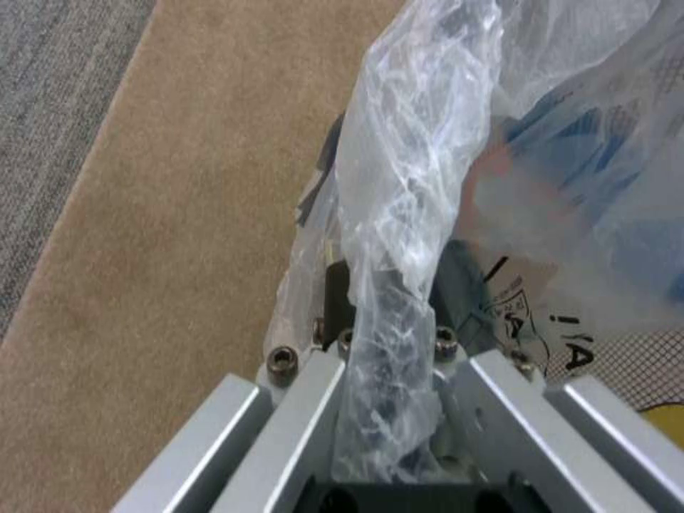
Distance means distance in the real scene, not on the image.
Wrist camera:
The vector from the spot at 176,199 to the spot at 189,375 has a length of 16.7 centimeters.
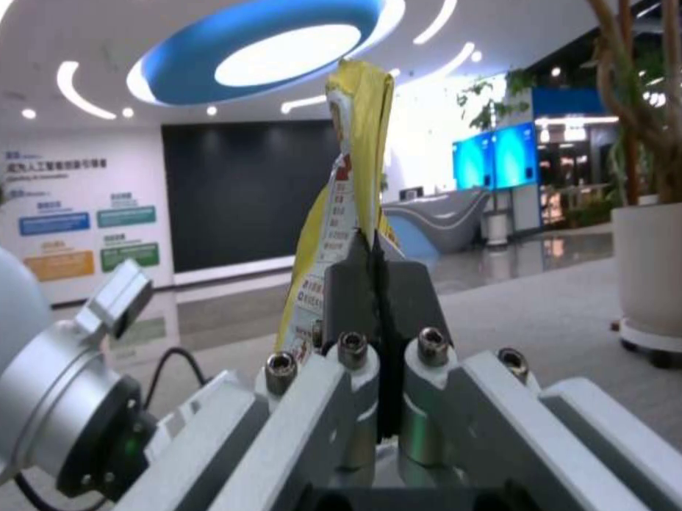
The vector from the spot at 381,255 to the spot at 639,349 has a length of 175.2 centimeters.
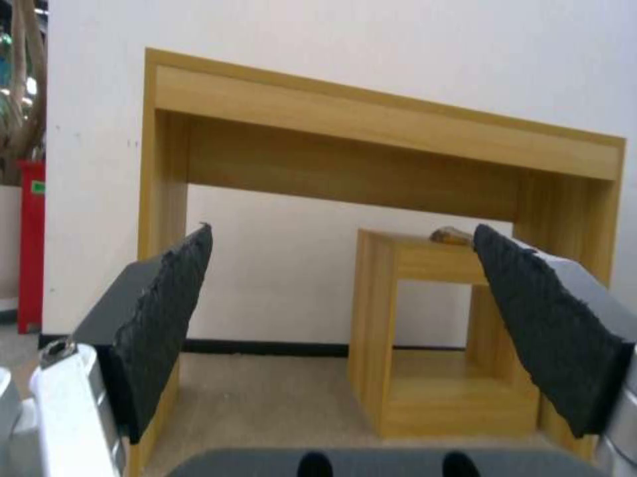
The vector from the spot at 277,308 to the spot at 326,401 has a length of 41.7 centimeters.
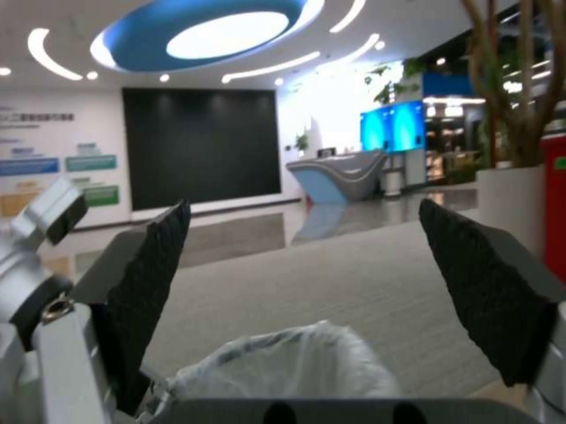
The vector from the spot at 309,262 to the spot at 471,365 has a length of 138.6 centimeters.
